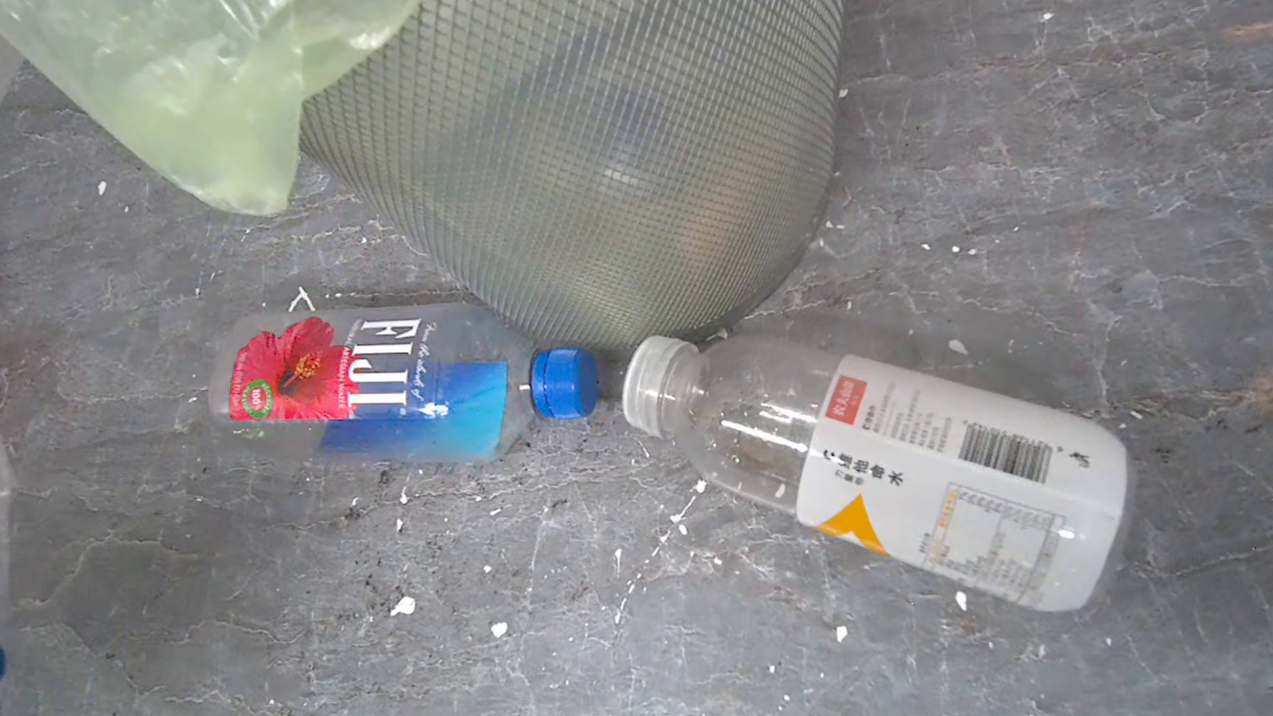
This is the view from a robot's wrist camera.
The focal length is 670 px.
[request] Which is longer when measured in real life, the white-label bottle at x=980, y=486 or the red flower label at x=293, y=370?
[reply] the white-label bottle
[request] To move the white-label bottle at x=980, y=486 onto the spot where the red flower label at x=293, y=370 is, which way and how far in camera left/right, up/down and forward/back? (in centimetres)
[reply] 27.2 cm to the left, 4.1 cm up, 7.3 cm forward
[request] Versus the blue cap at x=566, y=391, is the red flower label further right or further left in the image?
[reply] left
